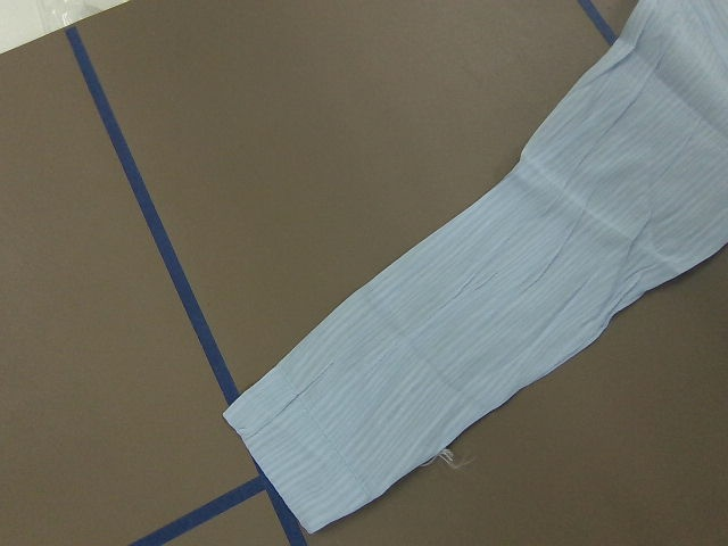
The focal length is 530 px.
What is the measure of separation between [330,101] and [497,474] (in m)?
0.30

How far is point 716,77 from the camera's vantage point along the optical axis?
0.43 m

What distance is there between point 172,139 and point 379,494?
0.30 metres

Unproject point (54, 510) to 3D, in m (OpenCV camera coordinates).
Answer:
(-0.205, 0.155, 0.347)

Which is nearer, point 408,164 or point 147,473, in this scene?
point 147,473

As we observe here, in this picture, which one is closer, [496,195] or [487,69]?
[496,195]

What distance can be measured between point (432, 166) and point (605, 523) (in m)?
0.28

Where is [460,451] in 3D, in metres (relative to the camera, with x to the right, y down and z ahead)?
(0.065, 0.120, 0.362)

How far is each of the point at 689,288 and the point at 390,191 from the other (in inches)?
9.13

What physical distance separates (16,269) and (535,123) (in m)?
0.41

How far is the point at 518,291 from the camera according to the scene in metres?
0.39

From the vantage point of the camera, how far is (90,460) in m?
0.35

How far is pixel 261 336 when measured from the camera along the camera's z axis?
377mm

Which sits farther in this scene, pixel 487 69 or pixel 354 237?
pixel 487 69

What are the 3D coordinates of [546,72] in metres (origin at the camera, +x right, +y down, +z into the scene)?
(0.148, -0.166, 0.431)

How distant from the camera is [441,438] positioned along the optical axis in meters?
0.36

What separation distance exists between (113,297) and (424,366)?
22.9 cm

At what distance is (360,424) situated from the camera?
0.36m

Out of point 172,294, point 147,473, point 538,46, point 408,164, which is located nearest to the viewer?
point 147,473

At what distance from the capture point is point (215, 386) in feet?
1.21

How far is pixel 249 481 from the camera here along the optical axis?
1.164 ft

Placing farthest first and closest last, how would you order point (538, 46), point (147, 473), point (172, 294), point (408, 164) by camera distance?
1. point (538, 46)
2. point (408, 164)
3. point (172, 294)
4. point (147, 473)

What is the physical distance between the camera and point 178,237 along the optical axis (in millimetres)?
393
